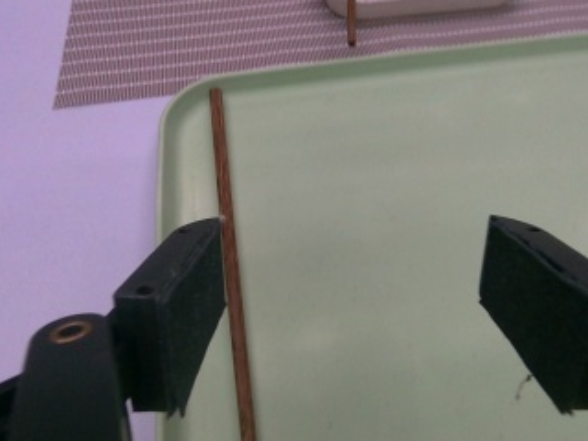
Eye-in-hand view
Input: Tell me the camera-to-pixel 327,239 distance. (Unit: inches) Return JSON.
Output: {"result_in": 7.4}
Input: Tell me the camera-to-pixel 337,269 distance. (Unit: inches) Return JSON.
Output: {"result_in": 7.1}
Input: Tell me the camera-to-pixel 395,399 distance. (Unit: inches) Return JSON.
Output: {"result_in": 6.1}
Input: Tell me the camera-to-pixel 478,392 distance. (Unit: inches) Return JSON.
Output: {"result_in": 6.1}
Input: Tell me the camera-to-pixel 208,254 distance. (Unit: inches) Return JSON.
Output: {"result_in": 3.5}
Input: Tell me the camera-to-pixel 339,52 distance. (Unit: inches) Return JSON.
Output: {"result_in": 10.0}
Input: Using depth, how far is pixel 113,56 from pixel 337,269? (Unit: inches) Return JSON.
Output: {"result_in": 7.9}
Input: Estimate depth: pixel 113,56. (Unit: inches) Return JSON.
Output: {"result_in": 10.2}
